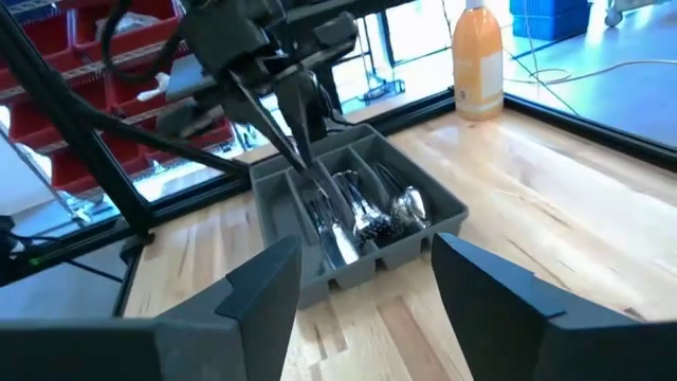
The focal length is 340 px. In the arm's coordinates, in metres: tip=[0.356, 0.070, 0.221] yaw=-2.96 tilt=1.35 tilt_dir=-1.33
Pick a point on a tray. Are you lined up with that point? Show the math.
Tray: pixel (450, 224)
Spot straight below the gripper: below the picture
Gap right in the picture ≈ 0.066 m
Gap up in the picture ≈ 0.224 m
Picture right, in the arm's axes = (cos(yaw), sin(yaw)) = (cos(-2.96), sin(-2.96)) = (-0.984, -0.181)
Picture up, in the arm's axes = (-sin(yaw), cos(yaw)) = (0.181, -0.984)
Move = gap right × picture right + gap up × picture up = 0.066 × (-0.984, -0.181) + 0.224 × (0.181, -0.984) = (-0.024, -0.232) m
New position = tip + move = (0.356, 0.070) + (-0.024, -0.232) = (0.332, -0.162) m
Distance to move = √((-0.024)² + (-0.232)²) = 0.233 m
Lined up (within 0.02 m)? 0.233 ≥ 0.02, so no
